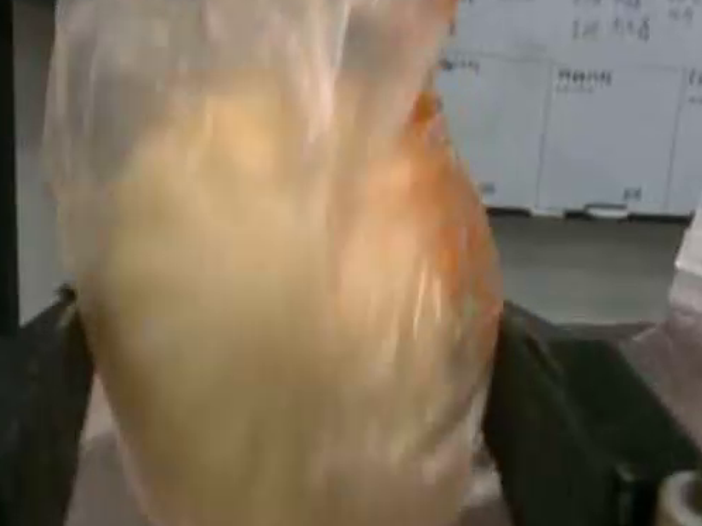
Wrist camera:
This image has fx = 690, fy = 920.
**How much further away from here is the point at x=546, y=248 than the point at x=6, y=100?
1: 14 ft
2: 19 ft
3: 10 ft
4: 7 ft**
4: 7 ft

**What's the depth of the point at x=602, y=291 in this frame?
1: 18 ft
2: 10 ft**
2: 10 ft

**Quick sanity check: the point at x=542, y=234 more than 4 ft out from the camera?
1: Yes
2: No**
1: Yes

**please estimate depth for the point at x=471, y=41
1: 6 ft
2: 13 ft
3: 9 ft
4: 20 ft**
3: 9 ft

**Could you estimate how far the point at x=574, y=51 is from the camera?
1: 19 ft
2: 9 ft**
2: 9 ft

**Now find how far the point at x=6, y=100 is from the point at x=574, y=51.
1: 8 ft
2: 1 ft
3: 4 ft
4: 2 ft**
1: 8 ft

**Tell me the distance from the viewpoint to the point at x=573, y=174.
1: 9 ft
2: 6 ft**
1: 9 ft

